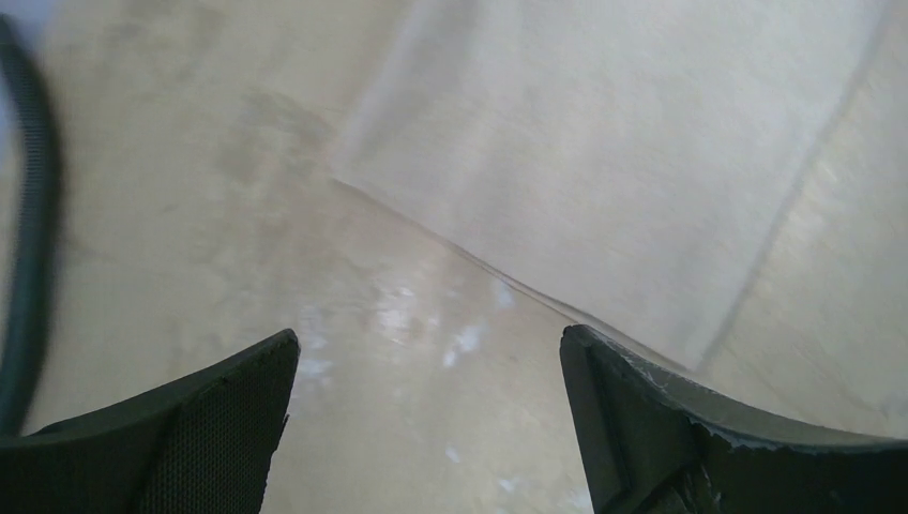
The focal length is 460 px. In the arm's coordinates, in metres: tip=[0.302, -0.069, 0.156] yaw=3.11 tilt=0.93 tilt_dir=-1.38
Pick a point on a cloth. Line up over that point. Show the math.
Cloth: at (588, 133)
Spot straight below the gripper: (511, 317)
Gap right in the image ≈ 0.048 m
Gap up in the image ≈ 0.114 m
Image right, in the arm's axes = (cos(yaw), sin(yaw)) = (cos(3.11), sin(3.11)) = (-1.000, 0.032)
Image up, in the arm's axes = (-sin(yaw), cos(yaw)) = (-0.032, -1.000)
Move = gap right × image right + gap up × image up = 0.048 × (-1.000, 0.032) + 0.114 × (-0.032, -1.000) = (-0.052, -0.112) m
New position = tip + move = (0.302, -0.069) + (-0.052, -0.112) = (0.250, -0.181) m
Distance to move = √((-0.052)² + (-0.112)²) = 0.123 m
Lined up before moving (within 0.02 m)? 0.123 ≥ 0.02, so no
